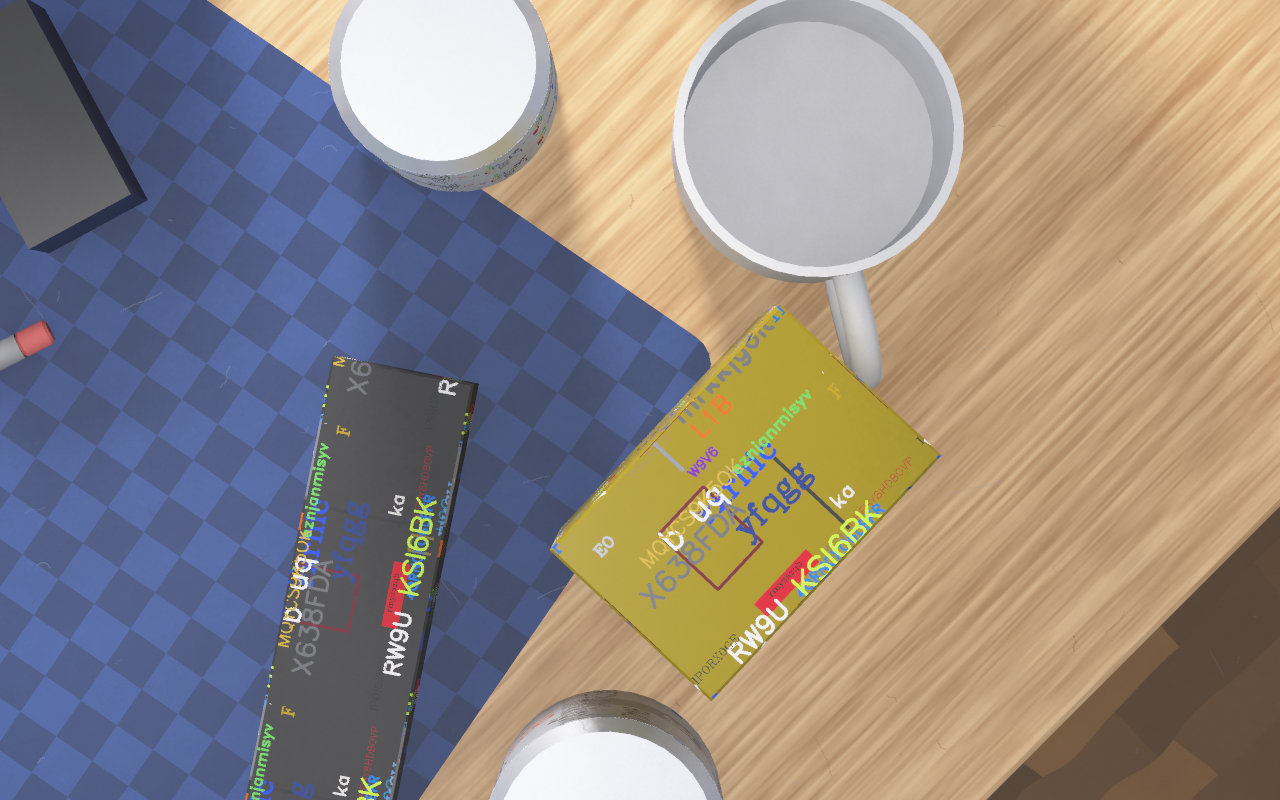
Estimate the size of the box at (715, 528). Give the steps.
Real size ≈ 9.6 cm
Endpoints: (628, 622), (858, 377)
Apparent size = √((858 − 628)² + (622 − 377)²) = 336 px
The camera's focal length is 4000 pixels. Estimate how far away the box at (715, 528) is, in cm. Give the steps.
Distance = focal length × real size / apparent size = 4000 × 9.6 / 336 = 114.3 cm
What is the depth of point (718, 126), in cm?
130.4
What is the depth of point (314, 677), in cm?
126.8
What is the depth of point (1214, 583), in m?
2.070
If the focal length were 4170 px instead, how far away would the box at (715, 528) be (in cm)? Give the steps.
Distance = focal length × real size / apparent size = 4170 × 9.6 / 336 = 119.1 cm
